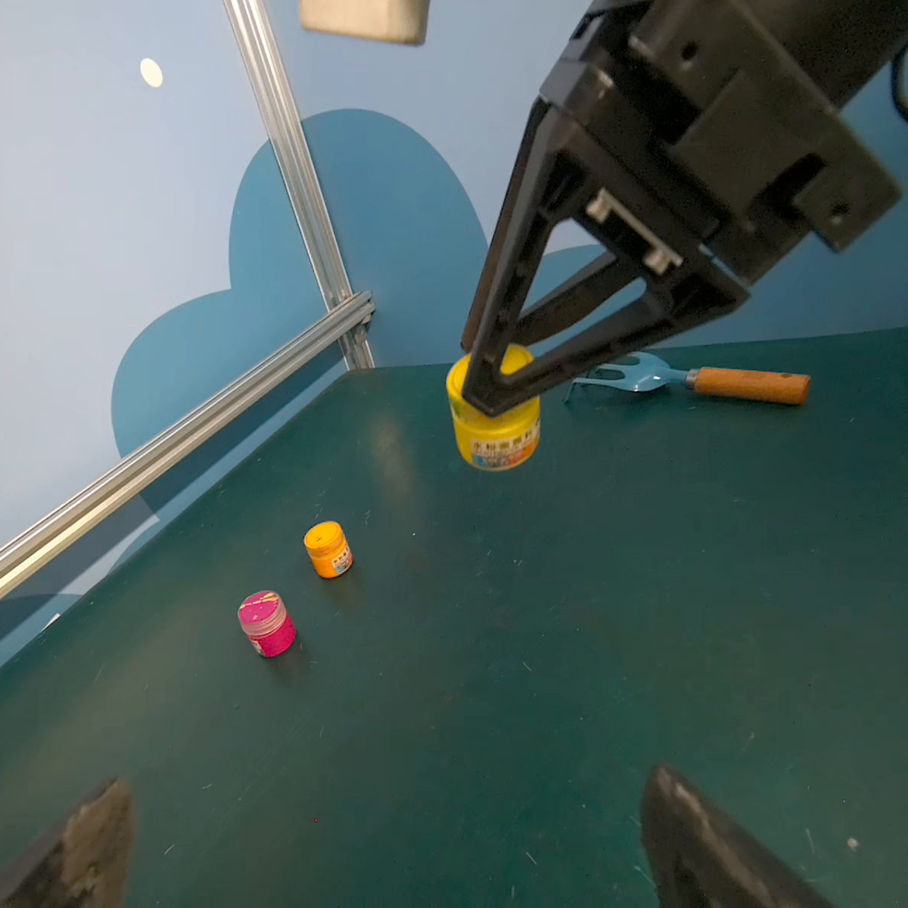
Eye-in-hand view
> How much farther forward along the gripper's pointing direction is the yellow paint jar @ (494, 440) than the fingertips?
Roughly 11.7 cm
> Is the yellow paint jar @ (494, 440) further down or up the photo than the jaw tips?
Up
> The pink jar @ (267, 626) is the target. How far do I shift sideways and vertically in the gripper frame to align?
Left by 7.9 cm / down by 14.8 cm
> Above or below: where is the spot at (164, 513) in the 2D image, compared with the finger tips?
Above
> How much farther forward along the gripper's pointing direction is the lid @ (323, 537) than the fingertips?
Roughly 28.7 cm
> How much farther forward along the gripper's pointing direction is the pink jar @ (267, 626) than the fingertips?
Roughly 21.4 cm
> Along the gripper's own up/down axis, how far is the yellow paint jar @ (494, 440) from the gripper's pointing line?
Up by 1.8 cm
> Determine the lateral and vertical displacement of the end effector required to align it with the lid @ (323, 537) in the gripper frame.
Left by 4.6 cm / down by 12.6 cm
